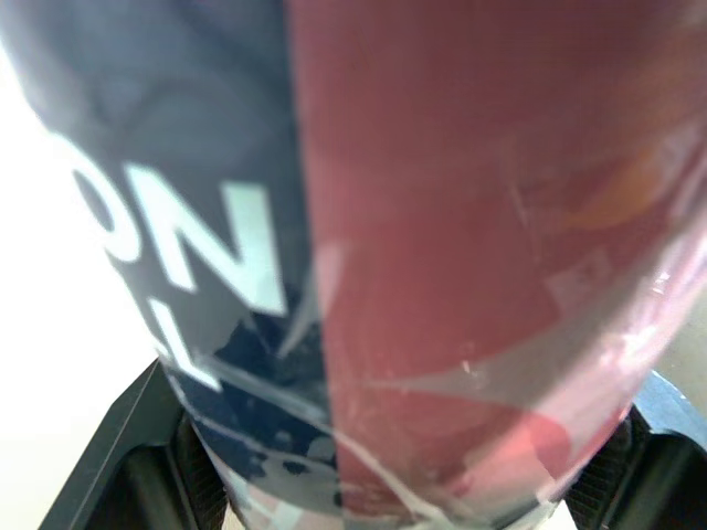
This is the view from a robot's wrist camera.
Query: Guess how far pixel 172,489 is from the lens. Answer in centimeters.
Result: Depth: 6.4 cm.
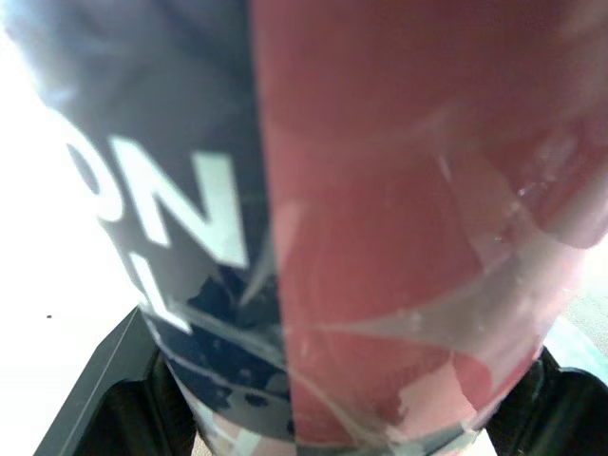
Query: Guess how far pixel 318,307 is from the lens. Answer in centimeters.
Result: Depth: 4.5 cm.
